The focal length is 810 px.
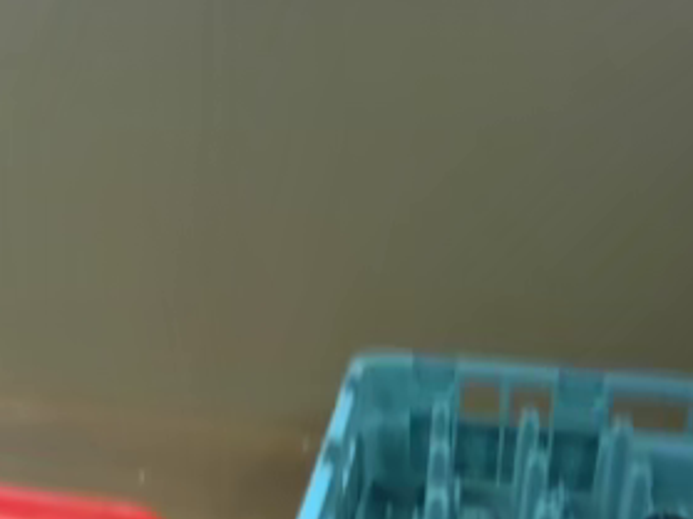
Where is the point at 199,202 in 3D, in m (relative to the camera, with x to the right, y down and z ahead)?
(-0.118, -0.045, 0.632)

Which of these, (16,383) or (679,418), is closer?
(679,418)

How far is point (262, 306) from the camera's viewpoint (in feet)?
2.126

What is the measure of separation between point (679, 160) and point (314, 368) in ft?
1.005

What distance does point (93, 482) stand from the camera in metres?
0.569

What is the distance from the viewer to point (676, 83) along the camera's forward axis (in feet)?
1.858

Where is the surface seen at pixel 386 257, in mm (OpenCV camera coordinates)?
(28, -2, 625)

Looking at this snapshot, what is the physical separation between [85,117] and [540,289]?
37.5cm

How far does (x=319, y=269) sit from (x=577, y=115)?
0.712 feet

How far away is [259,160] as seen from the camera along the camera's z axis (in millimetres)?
617

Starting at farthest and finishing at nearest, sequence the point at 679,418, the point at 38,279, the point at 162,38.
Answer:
the point at 38,279 → the point at 162,38 → the point at 679,418

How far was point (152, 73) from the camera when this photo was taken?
61.0cm

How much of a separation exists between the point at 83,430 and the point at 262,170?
0.855ft

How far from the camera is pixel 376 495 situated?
0.545 meters

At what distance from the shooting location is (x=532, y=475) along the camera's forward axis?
44.8 cm

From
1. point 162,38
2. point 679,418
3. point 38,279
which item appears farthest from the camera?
point 38,279

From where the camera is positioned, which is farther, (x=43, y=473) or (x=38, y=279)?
(x=38, y=279)

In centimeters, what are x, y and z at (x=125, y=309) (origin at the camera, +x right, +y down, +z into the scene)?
(-18.8, 4.2, 66.5)

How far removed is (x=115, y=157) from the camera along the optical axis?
2.069 feet

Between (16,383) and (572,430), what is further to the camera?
(16,383)

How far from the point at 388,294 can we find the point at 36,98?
1.061 ft

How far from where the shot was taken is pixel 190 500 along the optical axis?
0.556 meters

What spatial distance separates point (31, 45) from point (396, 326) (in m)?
0.365
